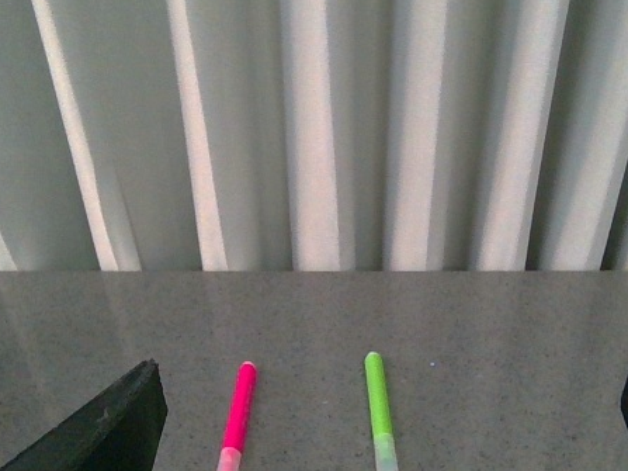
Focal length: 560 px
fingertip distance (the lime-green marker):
35.3cm.
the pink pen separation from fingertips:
37.2cm.
